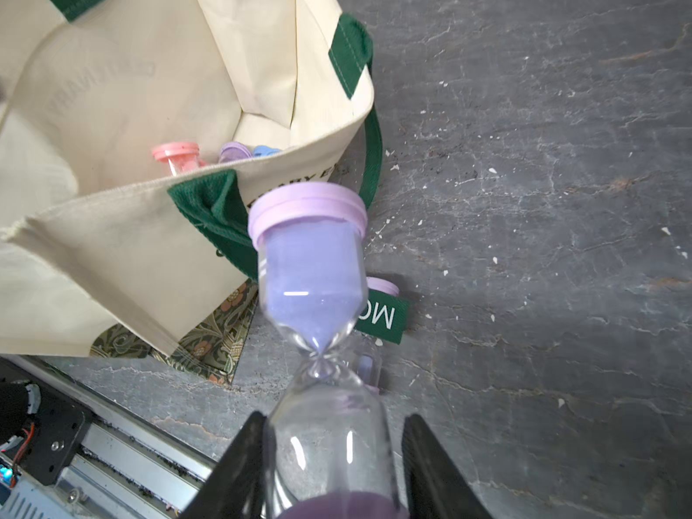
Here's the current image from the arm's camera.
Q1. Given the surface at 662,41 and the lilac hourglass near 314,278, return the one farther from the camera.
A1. The surface at 662,41.

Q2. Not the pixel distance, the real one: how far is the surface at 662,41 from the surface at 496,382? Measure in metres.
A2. About 0.443 m.

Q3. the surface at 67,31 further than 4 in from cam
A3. Yes.

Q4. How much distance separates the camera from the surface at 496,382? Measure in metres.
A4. About 0.264 m.

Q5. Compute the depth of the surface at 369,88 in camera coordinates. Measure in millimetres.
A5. About 189 mm.

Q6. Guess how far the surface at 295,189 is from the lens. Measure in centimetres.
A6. About 9.7 cm.

